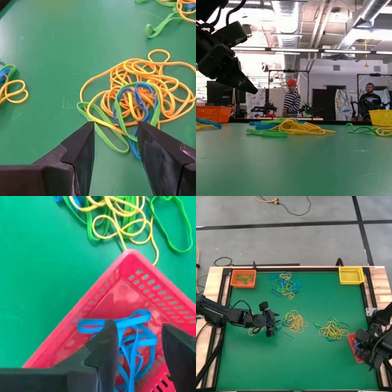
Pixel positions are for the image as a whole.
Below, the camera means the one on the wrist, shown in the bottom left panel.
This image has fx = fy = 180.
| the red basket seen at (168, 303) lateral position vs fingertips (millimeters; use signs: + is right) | +32 |
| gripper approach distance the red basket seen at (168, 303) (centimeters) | 7 |
